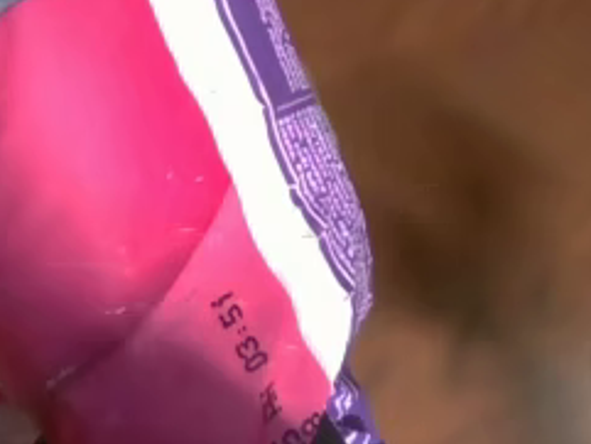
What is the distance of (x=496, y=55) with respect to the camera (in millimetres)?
611

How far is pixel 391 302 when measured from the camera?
0.524m

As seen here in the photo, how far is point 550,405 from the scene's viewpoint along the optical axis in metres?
0.580

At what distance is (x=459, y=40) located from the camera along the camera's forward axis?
0.593 meters

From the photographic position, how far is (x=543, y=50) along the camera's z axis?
639 mm

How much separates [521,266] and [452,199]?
0.231 ft

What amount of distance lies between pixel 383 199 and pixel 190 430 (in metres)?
0.470

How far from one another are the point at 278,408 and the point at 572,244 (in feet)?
1.911

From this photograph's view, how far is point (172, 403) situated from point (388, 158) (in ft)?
1.579

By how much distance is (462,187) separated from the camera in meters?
0.571

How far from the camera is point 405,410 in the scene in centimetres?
51.7

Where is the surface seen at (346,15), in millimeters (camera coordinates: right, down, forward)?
(33, -140, 543)

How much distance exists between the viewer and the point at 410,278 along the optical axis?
1.755 feet

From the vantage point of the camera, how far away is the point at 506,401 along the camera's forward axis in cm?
56.0

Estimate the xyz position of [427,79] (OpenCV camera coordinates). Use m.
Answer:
(0.090, -0.100, 0.571)

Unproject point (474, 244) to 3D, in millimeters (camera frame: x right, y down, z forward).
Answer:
(118, 14, 569)

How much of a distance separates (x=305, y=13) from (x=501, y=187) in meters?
0.189

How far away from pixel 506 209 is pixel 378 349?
0.151 meters
